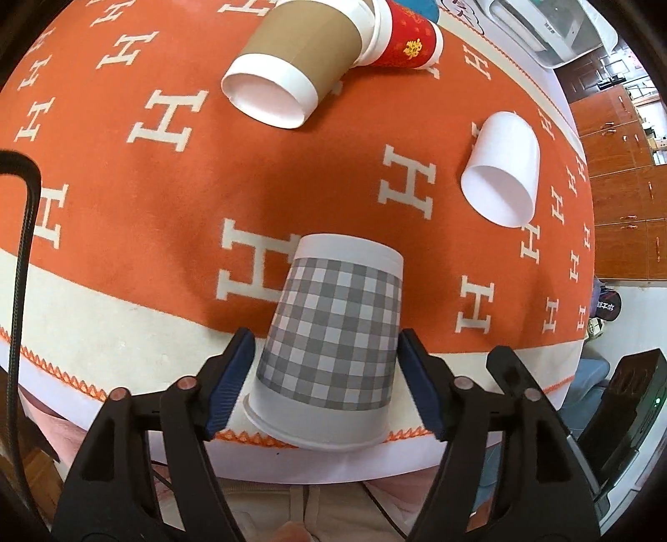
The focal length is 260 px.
So how far away from us is point (171, 172) in this picture, in inches? No need to be exact. Tell me briefly.
Somewhere near 5 inches.
dist point (171, 172) to point (196, 197), in inches? No need to be exact. Tell me briefly.
About 1 inch apart.
Would point (412, 347) be farther from the viewpoint than point (527, 139)? True or false?
false
Please tell me the depth of point (142, 228) as seen from the camera. Give it in inches. No need to be exact. Tell me briefly.
That's 5 inches.
depth from camera for point (229, 161)
Give it in inches. No need to be exact. Tell me briefly.
The camera is 5 inches from point (229, 161).
what's the real distance point (412, 347) to point (527, 139)
Give it in inches. No need to be exact. Tell me briefly.
approx 8 inches
